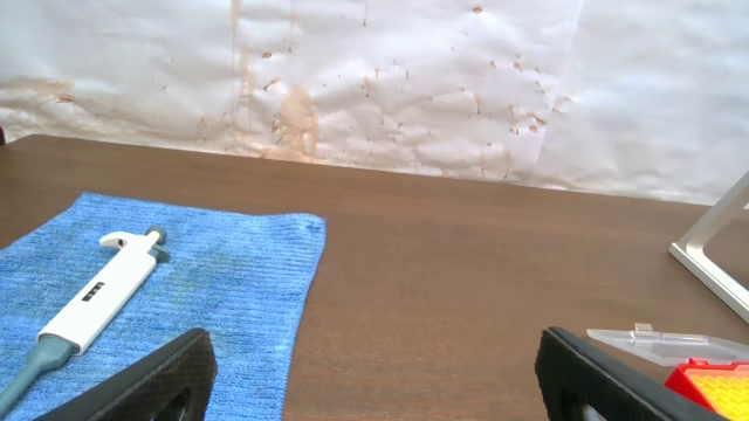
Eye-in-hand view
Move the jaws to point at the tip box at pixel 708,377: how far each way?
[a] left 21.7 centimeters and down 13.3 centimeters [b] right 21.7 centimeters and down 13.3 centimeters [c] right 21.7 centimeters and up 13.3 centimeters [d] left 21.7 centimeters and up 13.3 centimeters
b
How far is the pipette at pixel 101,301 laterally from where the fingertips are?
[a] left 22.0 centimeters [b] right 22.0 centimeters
a
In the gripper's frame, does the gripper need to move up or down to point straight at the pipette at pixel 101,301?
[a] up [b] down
b
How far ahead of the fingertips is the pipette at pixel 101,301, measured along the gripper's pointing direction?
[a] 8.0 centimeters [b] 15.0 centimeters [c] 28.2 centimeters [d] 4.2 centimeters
b
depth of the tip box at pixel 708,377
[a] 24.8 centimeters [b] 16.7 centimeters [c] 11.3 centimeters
a
